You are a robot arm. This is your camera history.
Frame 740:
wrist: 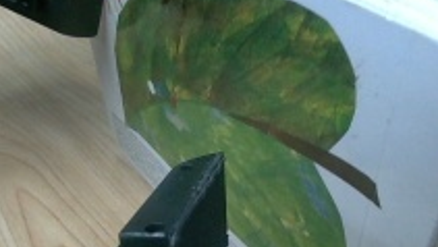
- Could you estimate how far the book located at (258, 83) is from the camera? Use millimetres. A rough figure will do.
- Somewhere near 103 millimeters.
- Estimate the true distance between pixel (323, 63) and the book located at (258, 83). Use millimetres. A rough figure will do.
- Roughly 23 millimeters.
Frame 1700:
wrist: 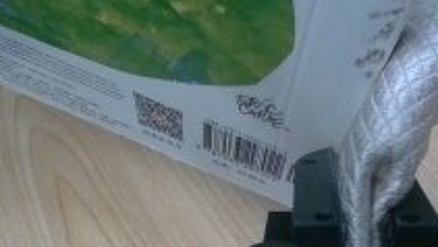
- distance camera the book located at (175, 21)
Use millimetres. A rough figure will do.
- 124 millimeters or so.
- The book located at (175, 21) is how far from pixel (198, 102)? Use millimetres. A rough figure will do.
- I'd say 25 millimeters.
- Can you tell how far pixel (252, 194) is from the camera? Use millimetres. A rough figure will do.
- About 213 millimeters.
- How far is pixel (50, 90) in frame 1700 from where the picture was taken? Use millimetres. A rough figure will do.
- Roughly 172 millimeters.
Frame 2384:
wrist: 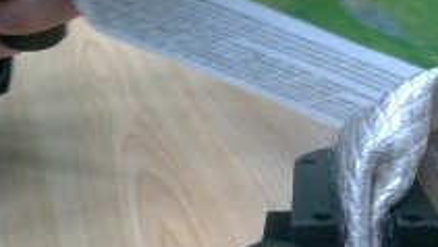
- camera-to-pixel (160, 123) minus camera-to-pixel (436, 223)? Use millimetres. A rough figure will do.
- 204 millimeters farther.
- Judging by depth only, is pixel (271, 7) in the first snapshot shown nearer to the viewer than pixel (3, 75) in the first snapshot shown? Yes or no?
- Yes.
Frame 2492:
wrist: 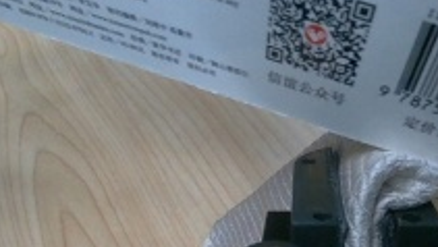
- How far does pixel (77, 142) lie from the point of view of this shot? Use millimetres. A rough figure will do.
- 227 millimeters.
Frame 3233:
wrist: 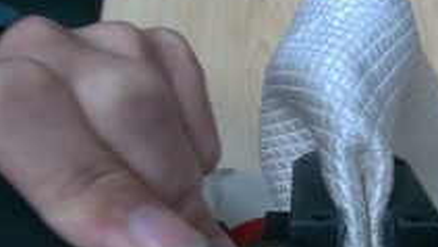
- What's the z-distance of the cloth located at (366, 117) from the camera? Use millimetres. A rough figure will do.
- About 84 millimeters.
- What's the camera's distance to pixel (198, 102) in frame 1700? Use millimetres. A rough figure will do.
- It's 139 millimeters away.
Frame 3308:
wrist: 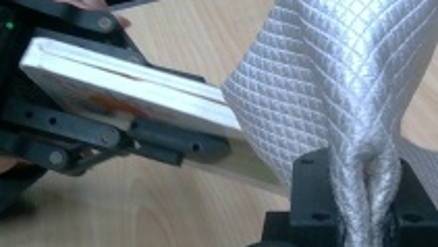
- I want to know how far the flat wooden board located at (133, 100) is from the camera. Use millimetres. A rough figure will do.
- It's 180 millimeters away.
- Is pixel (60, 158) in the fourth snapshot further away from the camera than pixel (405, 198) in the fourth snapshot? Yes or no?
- Yes.
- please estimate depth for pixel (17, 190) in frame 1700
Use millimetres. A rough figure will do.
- Around 237 millimeters.
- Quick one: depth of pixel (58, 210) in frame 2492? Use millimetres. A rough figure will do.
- Approximately 203 millimeters.
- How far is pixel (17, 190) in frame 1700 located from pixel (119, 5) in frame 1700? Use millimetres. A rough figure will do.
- Approximately 142 millimeters.
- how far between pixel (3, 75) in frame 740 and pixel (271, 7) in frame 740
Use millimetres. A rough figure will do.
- 293 millimeters or so.
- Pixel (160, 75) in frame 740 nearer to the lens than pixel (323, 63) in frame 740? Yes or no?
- No.
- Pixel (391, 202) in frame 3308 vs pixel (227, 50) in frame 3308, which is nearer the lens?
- Should be pixel (391, 202) in frame 3308.
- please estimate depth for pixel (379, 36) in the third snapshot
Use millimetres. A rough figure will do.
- Looks like 108 millimeters.
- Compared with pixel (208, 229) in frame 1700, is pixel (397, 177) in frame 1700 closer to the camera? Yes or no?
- Yes.
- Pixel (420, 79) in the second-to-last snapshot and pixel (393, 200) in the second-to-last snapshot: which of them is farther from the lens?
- Pixel (420, 79) in the second-to-last snapshot, I'd say.
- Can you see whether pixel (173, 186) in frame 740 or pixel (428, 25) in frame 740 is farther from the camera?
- That would be pixel (173, 186) in frame 740.
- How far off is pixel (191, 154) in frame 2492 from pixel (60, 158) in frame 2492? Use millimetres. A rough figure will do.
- Approximately 61 millimeters.
